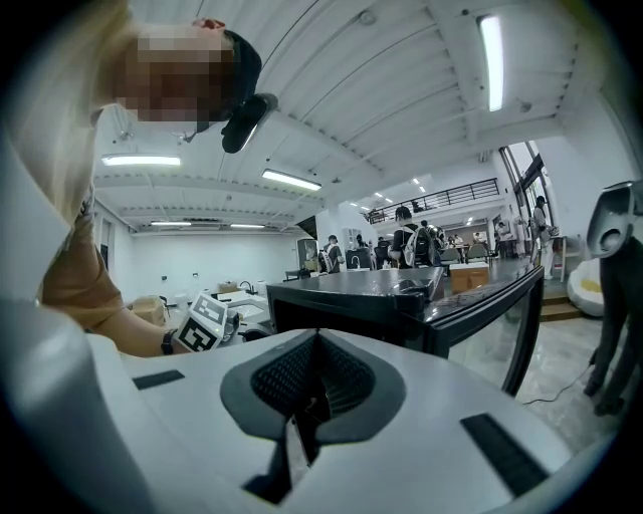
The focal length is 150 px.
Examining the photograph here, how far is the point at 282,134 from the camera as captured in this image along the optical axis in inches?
71.04

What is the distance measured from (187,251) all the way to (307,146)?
16.546 feet

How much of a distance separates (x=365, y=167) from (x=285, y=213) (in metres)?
3.02

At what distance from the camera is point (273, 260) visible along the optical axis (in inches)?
211.69

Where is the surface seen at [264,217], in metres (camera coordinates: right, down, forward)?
(-1.834, -1.215, 4.717)

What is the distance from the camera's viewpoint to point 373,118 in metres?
1.61

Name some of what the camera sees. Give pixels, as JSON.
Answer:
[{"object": "fridge", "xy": [352, 291]}]

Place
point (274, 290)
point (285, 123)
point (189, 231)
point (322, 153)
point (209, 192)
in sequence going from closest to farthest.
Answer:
point (274, 290) < point (285, 123) < point (322, 153) < point (209, 192) < point (189, 231)

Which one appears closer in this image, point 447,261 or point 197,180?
point 197,180

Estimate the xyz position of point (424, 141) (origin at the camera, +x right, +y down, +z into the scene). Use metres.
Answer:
(1.755, -1.935, 1.939)

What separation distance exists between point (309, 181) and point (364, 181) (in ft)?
4.81

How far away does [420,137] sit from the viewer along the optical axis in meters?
1.86

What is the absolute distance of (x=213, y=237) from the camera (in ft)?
15.09

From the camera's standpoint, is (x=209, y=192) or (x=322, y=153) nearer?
(x=322, y=153)

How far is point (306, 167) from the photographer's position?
268.9cm

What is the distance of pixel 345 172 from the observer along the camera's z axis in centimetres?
296.1

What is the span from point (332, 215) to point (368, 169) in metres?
1.66

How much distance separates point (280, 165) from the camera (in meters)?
2.53
